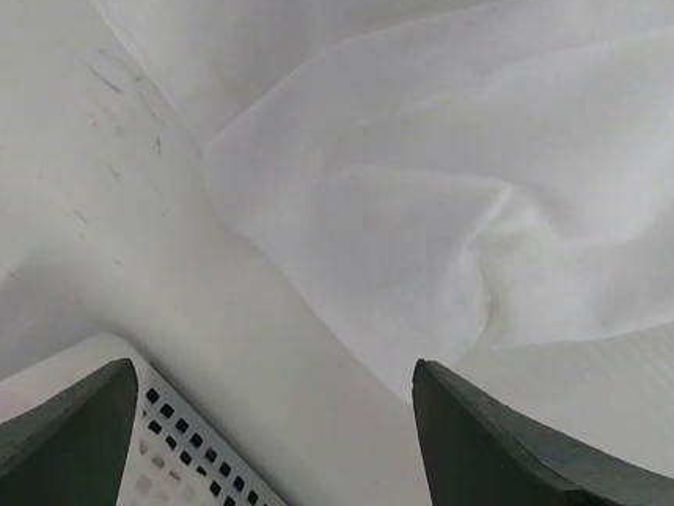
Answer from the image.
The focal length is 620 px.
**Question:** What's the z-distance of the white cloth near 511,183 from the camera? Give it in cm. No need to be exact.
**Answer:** 19 cm

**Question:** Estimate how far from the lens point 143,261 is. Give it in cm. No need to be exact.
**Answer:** 28 cm

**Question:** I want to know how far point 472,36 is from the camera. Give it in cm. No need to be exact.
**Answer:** 17 cm

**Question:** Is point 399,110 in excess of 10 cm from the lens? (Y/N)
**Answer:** Y

